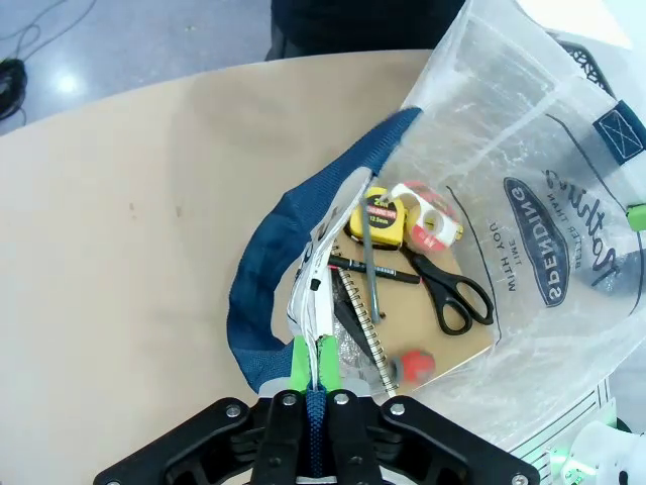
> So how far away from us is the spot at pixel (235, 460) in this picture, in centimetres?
9.7 cm
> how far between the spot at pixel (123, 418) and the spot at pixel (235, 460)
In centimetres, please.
29.7 cm
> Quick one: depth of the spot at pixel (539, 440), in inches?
21.4 in
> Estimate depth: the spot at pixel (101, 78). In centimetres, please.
131.2 cm
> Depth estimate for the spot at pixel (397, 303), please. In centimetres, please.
35.4 cm
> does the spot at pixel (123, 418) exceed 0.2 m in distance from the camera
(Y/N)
Y
